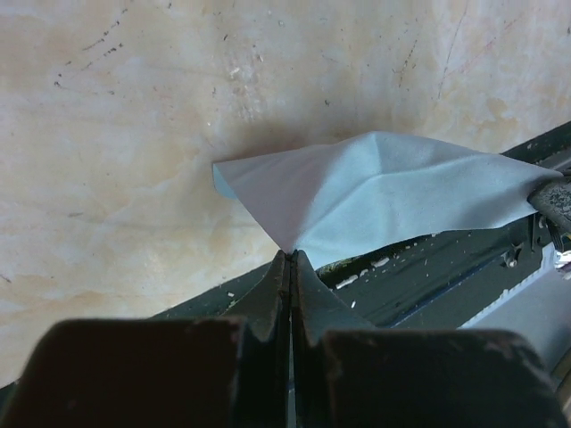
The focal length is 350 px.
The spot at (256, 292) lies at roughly 9.9 cm from the camera.
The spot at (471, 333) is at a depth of 3.3 cm.
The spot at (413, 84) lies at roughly 24.1 cm from the camera.
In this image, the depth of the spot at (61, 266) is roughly 16.9 cm.
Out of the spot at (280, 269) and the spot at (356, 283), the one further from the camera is the spot at (356, 283).
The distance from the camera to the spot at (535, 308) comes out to 42.0 cm.
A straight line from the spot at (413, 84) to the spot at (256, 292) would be 20.5 cm long.
